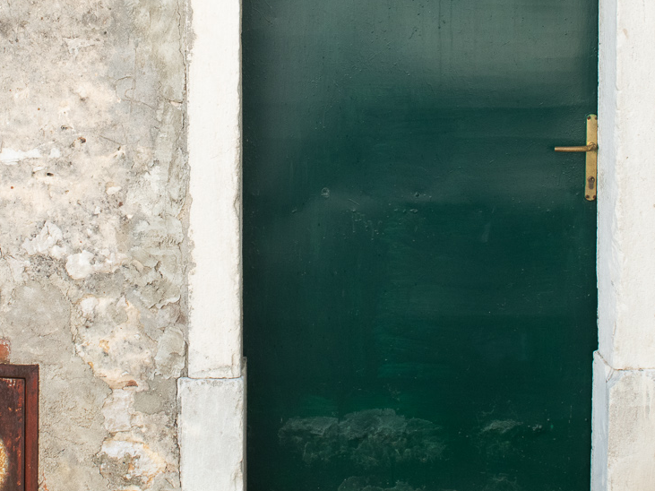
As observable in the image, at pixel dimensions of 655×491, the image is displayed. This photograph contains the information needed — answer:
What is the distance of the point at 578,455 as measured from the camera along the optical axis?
343 cm

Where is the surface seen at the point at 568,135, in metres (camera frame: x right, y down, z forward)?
(0.73, -0.35, 3.20)

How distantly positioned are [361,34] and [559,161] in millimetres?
734

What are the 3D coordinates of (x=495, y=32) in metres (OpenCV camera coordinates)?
(0.51, -0.66, 3.10)

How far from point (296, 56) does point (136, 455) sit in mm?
1264

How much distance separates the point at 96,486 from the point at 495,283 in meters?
1.37

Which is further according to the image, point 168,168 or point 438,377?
point 438,377

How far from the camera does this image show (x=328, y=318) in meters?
3.21

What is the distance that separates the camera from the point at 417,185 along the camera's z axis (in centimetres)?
316

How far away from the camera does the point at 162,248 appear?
2843 millimetres

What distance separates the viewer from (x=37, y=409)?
286 centimetres

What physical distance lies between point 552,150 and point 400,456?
1.08 meters

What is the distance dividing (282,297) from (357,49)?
0.80 m

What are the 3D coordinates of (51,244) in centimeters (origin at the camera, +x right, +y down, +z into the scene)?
(-78, 0, 279)

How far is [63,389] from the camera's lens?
287 centimetres

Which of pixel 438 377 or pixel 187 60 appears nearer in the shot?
pixel 187 60

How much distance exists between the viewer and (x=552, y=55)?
10.3ft

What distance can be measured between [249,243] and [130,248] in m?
0.42

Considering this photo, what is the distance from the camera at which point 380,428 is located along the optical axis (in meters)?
3.31

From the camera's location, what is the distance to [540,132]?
125 inches
